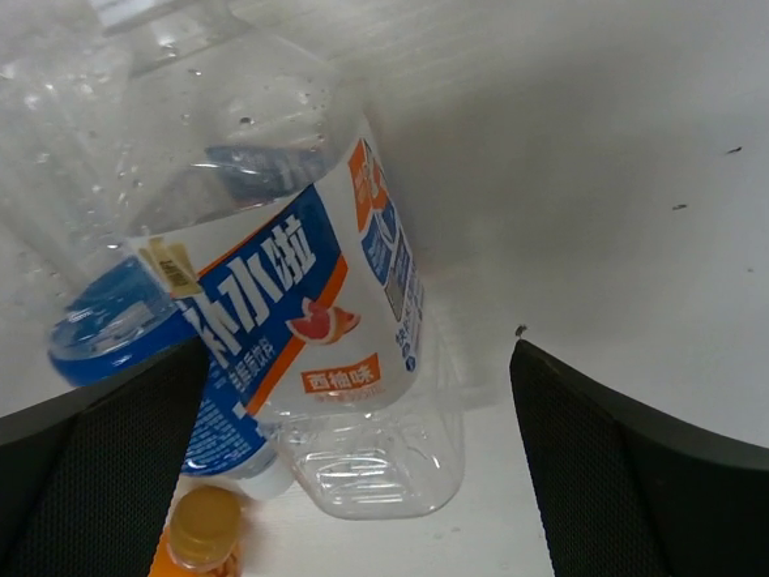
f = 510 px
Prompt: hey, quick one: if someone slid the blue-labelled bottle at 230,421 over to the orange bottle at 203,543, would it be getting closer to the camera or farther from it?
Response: farther

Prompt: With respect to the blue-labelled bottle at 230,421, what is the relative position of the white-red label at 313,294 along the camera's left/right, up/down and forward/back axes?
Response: right 35mm, up 44mm, back 50mm

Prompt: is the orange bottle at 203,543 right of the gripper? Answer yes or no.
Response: no

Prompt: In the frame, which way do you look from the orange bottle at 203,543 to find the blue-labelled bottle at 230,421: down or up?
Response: up

